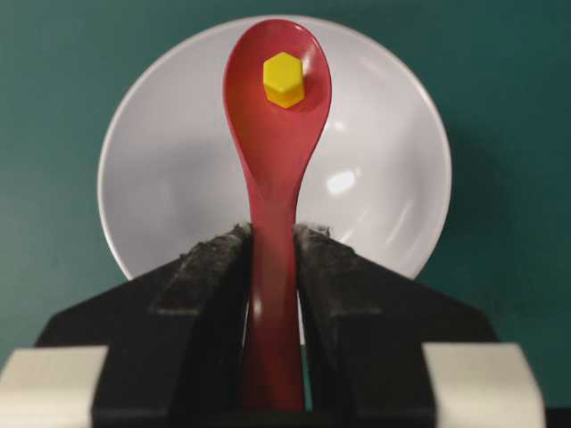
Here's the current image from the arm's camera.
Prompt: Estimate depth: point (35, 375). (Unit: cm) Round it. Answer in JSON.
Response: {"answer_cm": 7}

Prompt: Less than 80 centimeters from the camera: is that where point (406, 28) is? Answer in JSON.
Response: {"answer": true}

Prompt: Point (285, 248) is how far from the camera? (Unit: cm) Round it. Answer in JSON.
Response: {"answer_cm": 16}

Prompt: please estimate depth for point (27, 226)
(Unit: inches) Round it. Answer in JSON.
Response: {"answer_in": 13}

